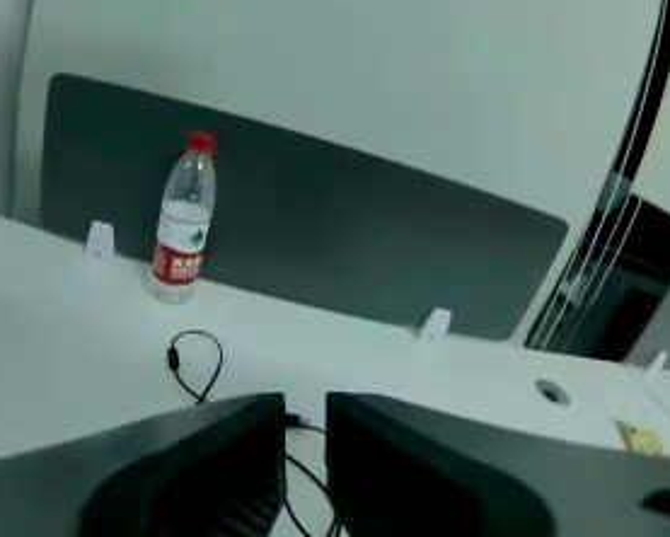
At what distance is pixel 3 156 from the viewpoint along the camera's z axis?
0.528 m

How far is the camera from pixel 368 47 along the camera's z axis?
546 mm

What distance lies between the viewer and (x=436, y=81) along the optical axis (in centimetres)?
58.7

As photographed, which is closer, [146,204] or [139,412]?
[139,412]

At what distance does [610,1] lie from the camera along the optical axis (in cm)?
54.1

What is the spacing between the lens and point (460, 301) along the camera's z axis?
0.576 m

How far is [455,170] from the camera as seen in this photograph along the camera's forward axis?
66.8cm

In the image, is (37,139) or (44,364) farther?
(37,139)

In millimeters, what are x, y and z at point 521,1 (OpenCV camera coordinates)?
(361, -480, 532)

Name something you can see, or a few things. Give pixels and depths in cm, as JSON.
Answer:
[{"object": "grey screen", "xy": [344, 226], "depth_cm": 49.7}]

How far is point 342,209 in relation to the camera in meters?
0.484

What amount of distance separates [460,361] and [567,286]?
0.592 metres

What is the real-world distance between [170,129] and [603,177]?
881mm

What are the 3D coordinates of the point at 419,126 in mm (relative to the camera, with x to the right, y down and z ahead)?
(158, -253, 622)

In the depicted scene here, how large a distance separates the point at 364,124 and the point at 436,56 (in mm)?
180

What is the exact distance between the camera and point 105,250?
0.467 metres

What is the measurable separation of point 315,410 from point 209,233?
10.69 inches

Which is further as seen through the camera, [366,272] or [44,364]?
[366,272]
